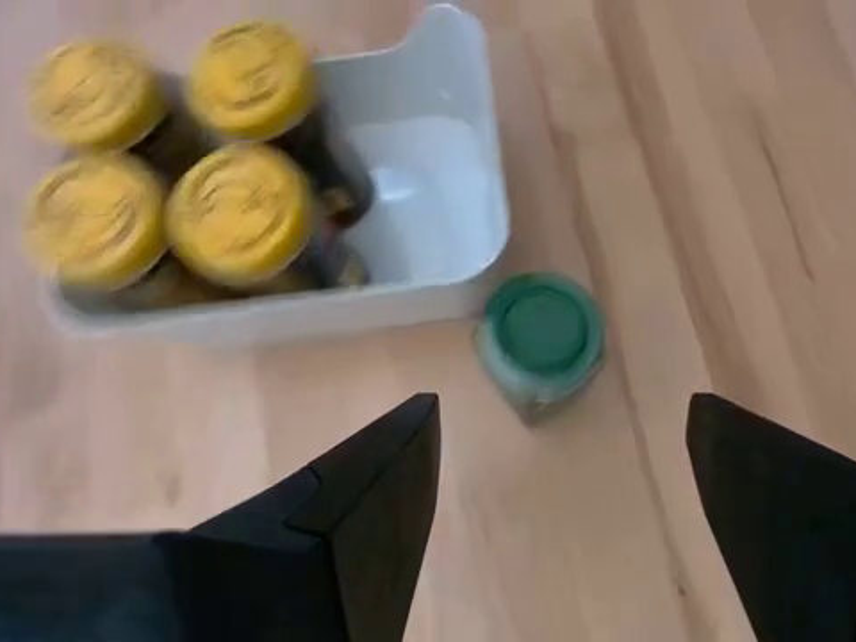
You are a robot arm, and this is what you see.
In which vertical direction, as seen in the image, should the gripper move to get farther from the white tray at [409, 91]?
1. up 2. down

2

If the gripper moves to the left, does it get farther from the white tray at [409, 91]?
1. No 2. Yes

1

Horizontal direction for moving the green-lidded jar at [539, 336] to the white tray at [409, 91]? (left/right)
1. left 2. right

1

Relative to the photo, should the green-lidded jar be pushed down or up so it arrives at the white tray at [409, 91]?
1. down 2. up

2

